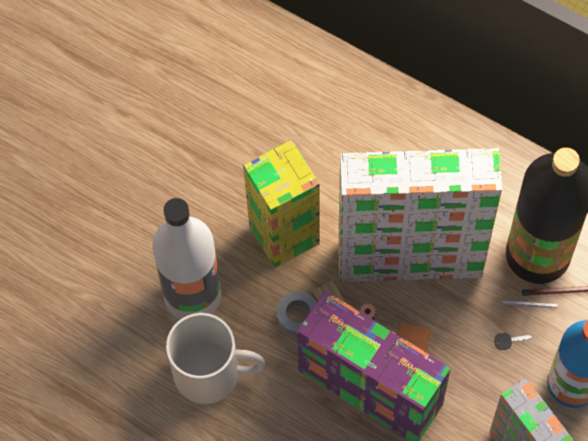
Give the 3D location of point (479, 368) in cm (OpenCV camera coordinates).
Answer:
(24.1, 19.3, 244.8)

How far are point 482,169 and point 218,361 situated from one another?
18.31 inches

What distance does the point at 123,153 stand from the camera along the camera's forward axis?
256.9 centimetres

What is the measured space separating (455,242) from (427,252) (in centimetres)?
4.7

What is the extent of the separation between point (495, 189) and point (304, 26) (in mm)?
534

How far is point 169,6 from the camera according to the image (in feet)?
8.70

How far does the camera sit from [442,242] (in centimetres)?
236.8

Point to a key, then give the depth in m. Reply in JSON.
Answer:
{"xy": [507, 340], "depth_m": 2.458}

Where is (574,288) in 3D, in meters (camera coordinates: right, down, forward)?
(0.371, 0.089, 2.479)

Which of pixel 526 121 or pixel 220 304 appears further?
pixel 526 121

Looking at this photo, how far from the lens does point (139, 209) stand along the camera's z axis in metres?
2.54

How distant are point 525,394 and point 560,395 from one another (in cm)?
16.2

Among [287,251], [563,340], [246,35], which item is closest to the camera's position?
[563,340]

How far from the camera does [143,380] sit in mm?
2449

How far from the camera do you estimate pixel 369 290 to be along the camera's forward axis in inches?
98.04

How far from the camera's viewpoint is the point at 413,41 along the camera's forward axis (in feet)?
8.88

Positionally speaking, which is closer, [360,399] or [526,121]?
[360,399]

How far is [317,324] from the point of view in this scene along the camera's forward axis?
230.1 cm
